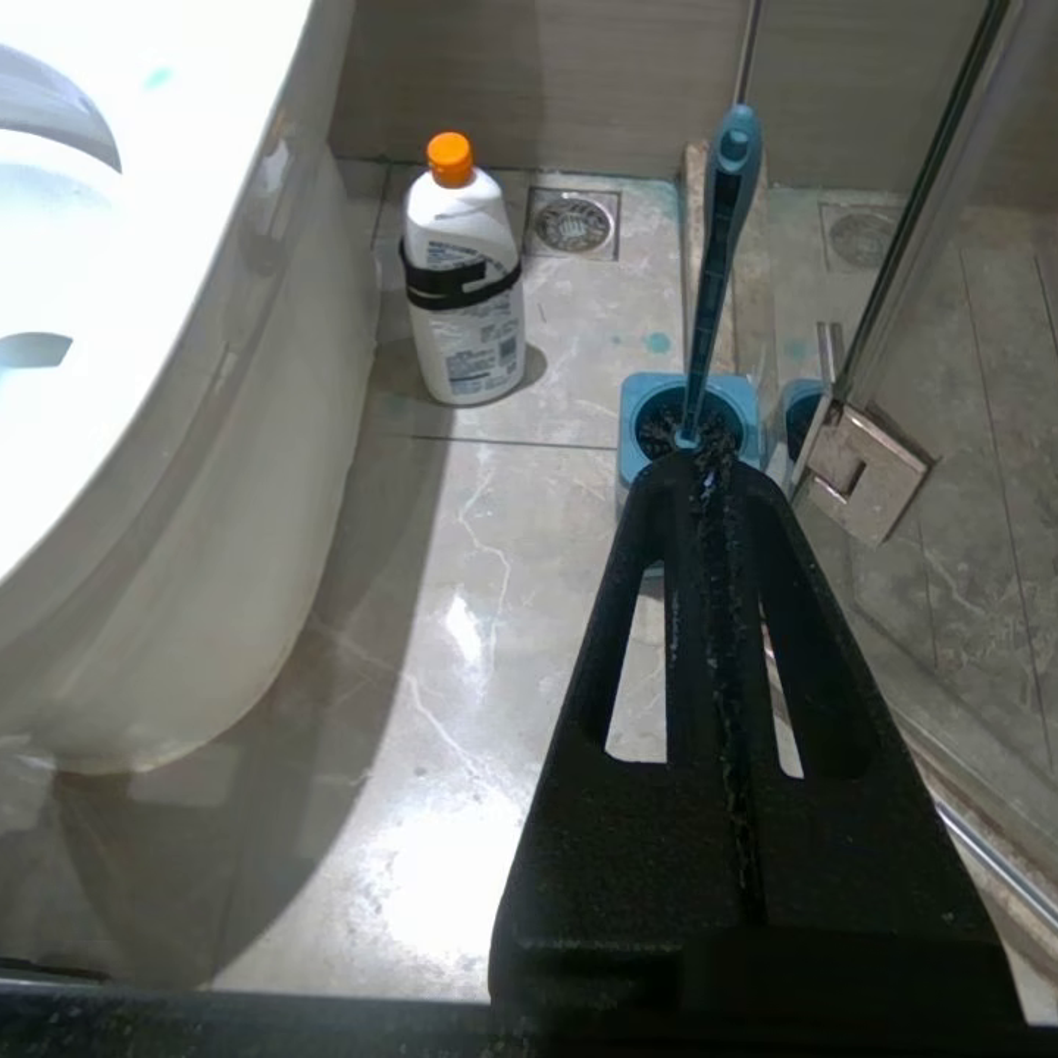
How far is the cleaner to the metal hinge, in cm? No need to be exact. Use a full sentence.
The direct distance between the cleaner and the metal hinge works out to 36cm.
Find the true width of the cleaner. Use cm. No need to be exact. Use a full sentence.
The cleaner is approximately 9cm in width.
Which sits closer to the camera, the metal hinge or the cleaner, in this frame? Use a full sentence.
Depth-wise, of the metal hinge and the cleaner, the nearer is the metal hinge.
